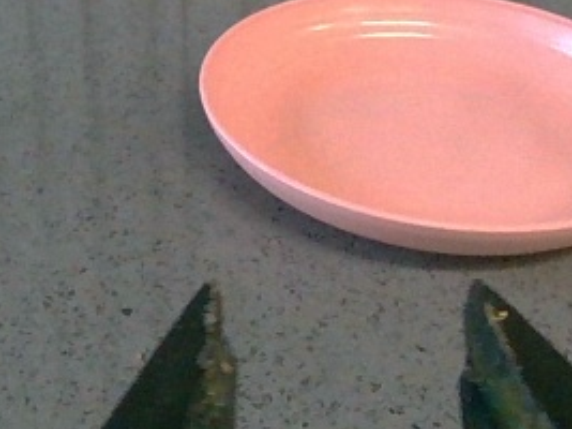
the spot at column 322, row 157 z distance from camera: 0.35 meters
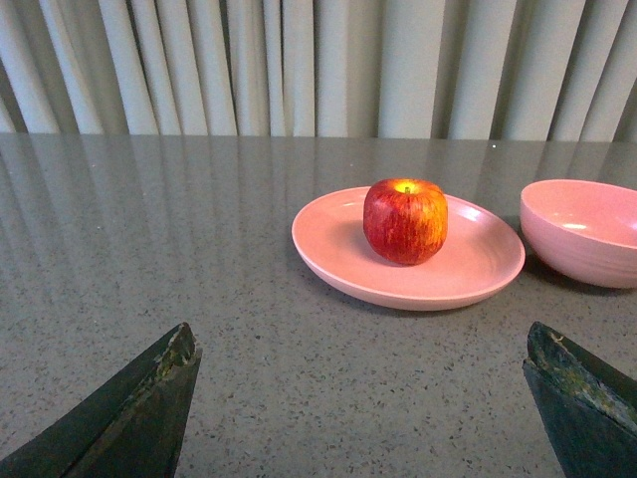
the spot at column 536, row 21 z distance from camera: 0.64 meters
